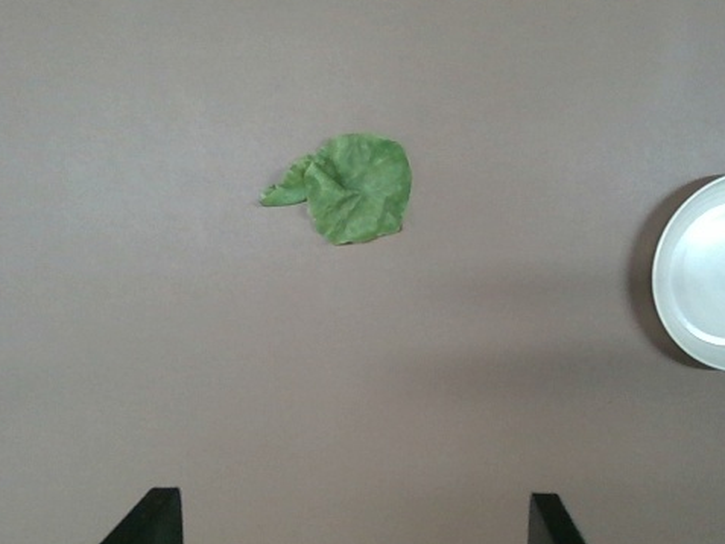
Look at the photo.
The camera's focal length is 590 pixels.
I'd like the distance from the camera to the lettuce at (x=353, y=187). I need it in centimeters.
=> Approximately 56.5 cm.
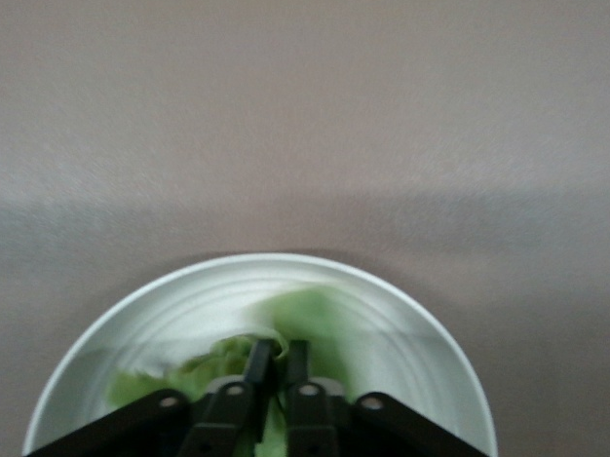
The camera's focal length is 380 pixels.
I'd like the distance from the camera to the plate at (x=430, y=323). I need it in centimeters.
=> Approximately 15.6 cm.
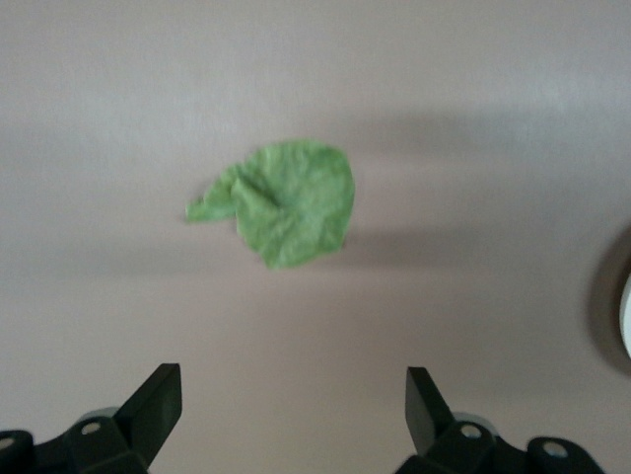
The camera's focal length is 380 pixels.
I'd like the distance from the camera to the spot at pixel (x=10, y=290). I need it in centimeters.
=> Approximately 35.5 cm.
